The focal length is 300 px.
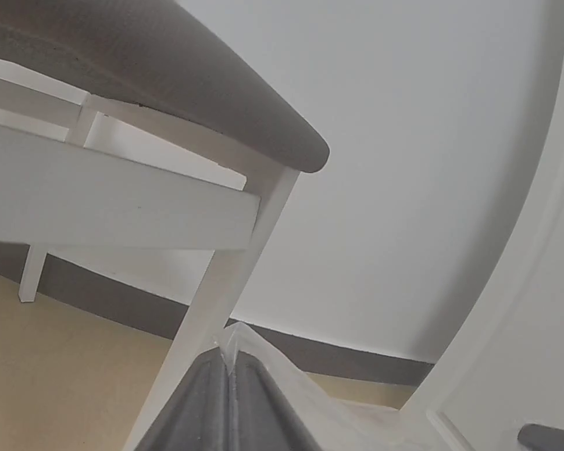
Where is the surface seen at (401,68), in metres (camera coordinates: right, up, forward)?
(0.257, 0.315, 0.565)

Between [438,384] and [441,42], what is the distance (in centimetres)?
69.5

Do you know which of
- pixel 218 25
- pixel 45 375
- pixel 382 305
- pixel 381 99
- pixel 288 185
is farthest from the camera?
pixel 382 305

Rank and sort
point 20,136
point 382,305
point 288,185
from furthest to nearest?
point 382,305
point 288,185
point 20,136

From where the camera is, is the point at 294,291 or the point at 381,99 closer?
the point at 381,99

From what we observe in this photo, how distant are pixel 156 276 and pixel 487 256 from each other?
907 mm

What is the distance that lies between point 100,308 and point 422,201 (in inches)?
29.30

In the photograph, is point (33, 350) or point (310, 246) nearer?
point (33, 350)

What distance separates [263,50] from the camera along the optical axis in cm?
47.8

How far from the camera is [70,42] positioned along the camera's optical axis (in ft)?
0.183

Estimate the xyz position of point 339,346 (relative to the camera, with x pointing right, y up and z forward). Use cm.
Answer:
(15.4, -31.0, 75.8)

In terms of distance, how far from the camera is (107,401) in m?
0.364

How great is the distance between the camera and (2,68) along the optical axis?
13.21 inches

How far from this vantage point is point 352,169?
1.983 feet

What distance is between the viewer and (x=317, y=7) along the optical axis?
478 mm

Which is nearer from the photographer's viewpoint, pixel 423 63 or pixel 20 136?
pixel 20 136

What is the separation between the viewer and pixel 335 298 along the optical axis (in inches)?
27.70

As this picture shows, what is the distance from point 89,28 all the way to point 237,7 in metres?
0.506

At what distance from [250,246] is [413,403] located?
1.791ft

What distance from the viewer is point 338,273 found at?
0.680 m

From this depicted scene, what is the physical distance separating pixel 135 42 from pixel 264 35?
19.41 inches

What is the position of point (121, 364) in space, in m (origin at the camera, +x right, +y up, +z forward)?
(-0.267, -0.247, 0.447)

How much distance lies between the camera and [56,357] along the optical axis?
37.3cm
